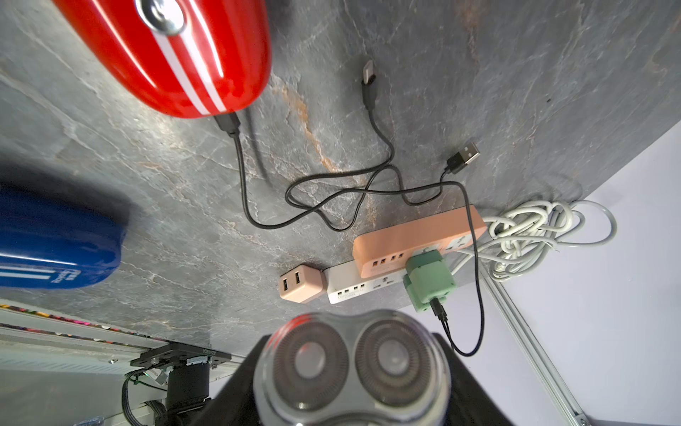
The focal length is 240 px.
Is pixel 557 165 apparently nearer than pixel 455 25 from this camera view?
No

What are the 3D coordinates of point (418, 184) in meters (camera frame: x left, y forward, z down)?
(-0.072, 0.231, -0.023)

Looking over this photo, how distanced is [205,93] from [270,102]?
46mm

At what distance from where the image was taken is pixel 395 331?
0.065m

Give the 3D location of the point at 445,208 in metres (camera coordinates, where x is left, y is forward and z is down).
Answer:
(-0.122, 0.286, -0.002)

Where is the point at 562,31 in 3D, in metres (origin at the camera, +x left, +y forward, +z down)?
(-0.136, 0.149, -0.104)

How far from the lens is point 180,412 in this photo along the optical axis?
37.4 centimetres

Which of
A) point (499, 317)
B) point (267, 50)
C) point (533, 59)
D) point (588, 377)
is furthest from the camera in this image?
point (499, 317)

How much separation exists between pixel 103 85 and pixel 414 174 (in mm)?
202

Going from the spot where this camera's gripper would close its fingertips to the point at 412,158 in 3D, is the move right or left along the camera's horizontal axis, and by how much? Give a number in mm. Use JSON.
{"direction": "right", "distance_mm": 57}

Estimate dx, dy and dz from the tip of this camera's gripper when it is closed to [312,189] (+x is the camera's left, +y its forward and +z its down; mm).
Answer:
(25, 94, -66)

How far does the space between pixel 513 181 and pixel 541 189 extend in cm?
8.3

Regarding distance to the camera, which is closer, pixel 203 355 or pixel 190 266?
pixel 190 266

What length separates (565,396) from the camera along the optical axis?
0.617 m

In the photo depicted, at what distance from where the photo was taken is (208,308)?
11.98 inches

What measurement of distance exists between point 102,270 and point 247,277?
136 millimetres

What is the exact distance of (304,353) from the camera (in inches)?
2.46

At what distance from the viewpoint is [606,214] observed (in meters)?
0.418

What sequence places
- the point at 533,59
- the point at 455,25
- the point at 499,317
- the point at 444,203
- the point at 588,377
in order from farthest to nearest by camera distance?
the point at 499,317, the point at 588,377, the point at 444,203, the point at 533,59, the point at 455,25

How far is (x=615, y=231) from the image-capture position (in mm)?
399

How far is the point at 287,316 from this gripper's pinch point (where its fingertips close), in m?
0.373

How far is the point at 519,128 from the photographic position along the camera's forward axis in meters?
0.210

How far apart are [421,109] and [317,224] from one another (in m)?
0.129

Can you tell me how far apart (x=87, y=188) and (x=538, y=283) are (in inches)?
33.01

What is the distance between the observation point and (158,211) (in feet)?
0.525

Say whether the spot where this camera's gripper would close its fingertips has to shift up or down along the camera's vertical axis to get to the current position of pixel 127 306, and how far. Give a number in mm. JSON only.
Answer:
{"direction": "down", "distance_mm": 41}

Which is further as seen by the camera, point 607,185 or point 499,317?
point 499,317
